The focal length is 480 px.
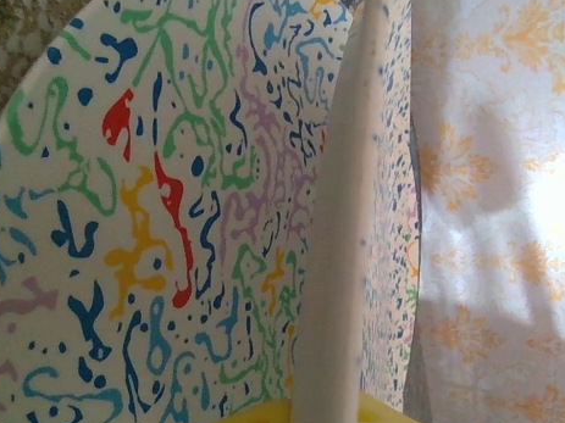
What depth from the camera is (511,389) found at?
0.363 m

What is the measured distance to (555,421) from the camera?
1.171 feet

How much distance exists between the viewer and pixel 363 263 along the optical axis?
0.207 ft

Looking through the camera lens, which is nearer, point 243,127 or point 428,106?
point 243,127

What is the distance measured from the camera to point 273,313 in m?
0.174

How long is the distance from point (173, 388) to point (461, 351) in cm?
29.7

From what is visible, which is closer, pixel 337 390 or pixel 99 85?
pixel 337 390

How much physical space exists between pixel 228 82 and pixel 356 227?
0.100 m

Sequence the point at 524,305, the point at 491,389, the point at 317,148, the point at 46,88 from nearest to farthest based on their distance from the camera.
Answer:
the point at 46,88
the point at 317,148
the point at 524,305
the point at 491,389

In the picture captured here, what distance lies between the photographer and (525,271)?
0.307m

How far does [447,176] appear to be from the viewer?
302mm

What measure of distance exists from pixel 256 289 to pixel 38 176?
8.5 centimetres

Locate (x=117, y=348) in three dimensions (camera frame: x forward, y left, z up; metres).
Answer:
(0.118, 0.041, -0.034)

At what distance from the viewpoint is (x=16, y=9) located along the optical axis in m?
0.098

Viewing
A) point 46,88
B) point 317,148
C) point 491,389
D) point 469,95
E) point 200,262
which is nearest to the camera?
point 46,88

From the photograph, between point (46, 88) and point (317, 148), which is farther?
point (317, 148)

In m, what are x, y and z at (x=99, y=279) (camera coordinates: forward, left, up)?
(0.114, 0.043, -0.016)

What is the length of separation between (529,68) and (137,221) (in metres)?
0.223

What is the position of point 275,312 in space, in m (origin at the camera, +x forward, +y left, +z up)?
(0.175, 0.003, -0.037)

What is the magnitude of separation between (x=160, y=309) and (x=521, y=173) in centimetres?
23.4

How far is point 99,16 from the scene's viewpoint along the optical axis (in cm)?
10.5

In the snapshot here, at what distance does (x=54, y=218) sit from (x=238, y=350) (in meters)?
0.078

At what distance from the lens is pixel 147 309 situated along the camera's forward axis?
0.413 feet
